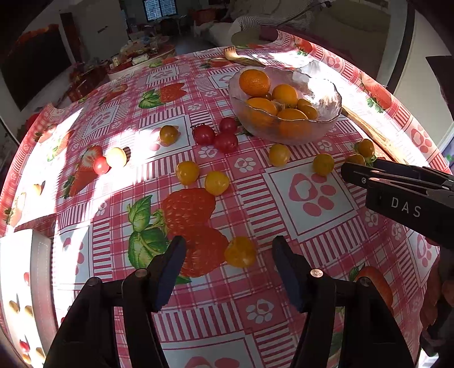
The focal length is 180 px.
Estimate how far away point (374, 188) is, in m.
0.08
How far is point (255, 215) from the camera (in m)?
0.14
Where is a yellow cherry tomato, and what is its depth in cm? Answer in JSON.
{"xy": [240, 253], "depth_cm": 10.5}
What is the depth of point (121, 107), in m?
0.25
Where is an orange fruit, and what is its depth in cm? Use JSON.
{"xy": [254, 82], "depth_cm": 16.0}
